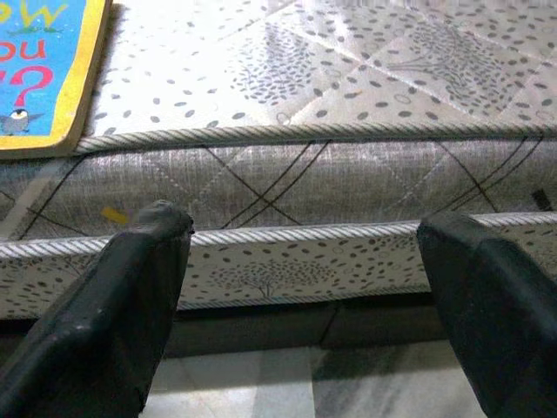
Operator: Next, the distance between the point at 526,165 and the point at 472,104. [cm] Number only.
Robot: 5
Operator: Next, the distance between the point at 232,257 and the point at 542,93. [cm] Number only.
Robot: 25
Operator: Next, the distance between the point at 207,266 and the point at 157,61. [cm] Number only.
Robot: 16
